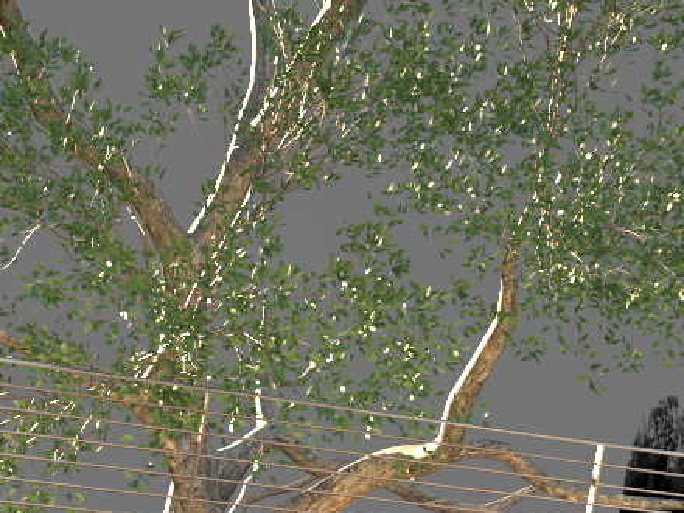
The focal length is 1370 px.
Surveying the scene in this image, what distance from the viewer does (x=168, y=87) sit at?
843 centimetres

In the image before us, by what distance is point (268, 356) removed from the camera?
7.33 meters

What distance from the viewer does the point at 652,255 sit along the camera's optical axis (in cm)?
857

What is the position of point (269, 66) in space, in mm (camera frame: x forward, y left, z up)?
(14135, 734, 1957)

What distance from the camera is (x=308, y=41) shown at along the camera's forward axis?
807 cm

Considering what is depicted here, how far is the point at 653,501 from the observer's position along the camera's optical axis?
511 inches

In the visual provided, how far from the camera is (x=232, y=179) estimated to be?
13.4 meters

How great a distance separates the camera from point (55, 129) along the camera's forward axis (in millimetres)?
8262

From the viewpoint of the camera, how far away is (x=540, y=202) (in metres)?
8.13

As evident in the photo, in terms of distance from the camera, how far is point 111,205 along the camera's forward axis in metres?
8.08
